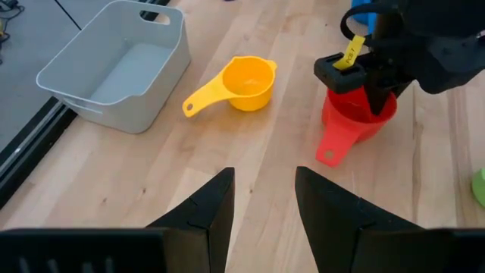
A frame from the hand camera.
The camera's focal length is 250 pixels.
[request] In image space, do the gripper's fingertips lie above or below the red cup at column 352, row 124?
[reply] below
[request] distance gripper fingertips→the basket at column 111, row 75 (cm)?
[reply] 41.5
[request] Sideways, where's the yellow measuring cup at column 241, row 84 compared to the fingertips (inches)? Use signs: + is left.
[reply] +0.6
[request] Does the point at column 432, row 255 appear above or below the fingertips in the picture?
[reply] below
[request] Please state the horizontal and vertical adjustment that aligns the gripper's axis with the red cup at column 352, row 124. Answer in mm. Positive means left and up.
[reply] [-114, -26]
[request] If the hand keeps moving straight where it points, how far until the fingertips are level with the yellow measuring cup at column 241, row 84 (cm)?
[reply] 29.6
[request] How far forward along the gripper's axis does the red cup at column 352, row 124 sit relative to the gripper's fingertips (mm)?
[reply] 175
